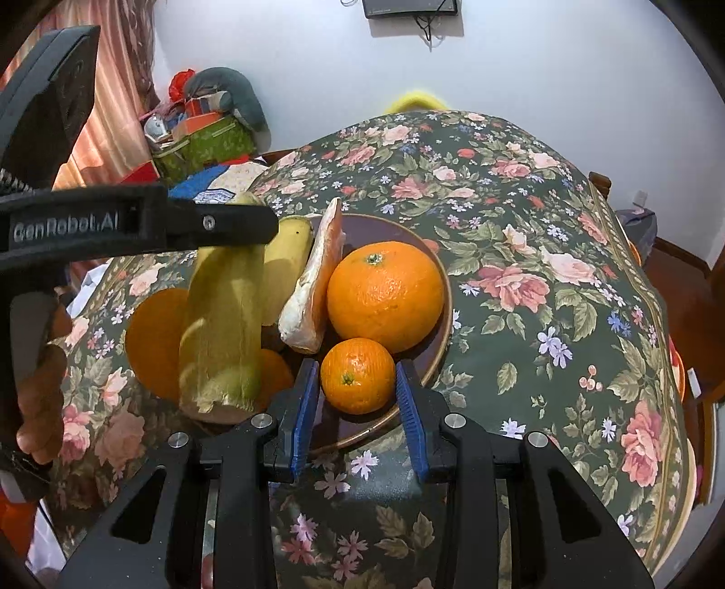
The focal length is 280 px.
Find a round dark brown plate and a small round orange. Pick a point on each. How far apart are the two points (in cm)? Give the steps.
Round dark brown plate: at (432, 346), depth ~ 13.7 cm
Small round orange: at (357, 375), depth ~ 10.8 cm
Offset across the image ~ 3.9 cm
Depth offset = 13.7 - 10.8 = 2.9 cm
Distance = sqrt(offset across the image**2 + depth offset**2) = sqrt(3.9**2 + 2.9**2) = 4.9 cm
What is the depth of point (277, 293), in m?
0.166
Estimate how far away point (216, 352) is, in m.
0.093
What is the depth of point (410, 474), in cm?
10.7
